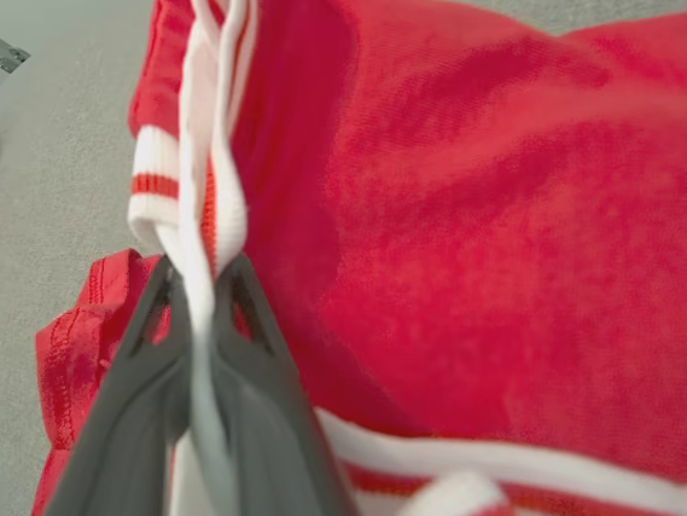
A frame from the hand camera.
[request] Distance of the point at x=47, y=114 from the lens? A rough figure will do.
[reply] 0.43 m
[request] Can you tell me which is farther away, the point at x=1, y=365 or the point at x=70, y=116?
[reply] the point at x=70, y=116
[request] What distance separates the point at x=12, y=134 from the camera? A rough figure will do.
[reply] 0.47 m
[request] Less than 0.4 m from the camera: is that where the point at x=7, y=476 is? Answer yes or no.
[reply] yes
